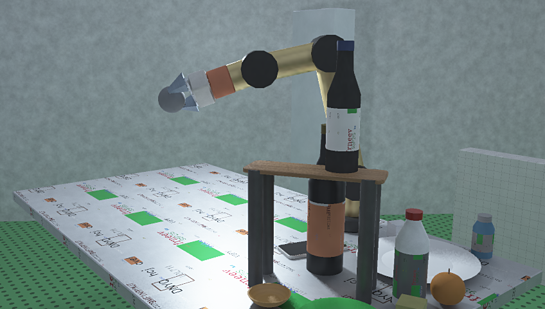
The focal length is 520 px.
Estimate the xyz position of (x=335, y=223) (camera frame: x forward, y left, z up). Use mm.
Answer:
(1032, -125, -137)

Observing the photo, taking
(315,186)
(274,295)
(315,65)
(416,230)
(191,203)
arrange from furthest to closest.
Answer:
1. (191,203)
2. (315,65)
3. (315,186)
4. (274,295)
5. (416,230)

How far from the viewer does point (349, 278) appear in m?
1.039

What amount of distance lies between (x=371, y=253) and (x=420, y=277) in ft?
0.307

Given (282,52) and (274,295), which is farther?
(282,52)

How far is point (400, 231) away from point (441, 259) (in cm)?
27.0

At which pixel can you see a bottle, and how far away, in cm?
[482, 237], 113.3 cm

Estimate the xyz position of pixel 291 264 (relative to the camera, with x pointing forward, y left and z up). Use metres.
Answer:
(1.106, -0.040, -0.232)

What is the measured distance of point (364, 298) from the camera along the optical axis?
0.925 m

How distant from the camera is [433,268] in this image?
1.082 meters

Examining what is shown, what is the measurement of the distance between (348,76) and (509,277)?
0.534 meters

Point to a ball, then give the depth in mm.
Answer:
(171, 100), 1219 mm

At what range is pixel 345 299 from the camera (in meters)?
0.908

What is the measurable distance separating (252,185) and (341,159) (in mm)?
168

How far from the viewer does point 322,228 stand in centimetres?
103.2

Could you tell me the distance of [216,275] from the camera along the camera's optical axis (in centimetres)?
104.6

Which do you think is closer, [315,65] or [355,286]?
[355,286]

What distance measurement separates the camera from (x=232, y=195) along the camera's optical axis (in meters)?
1.625

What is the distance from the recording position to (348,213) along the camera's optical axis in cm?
131.2
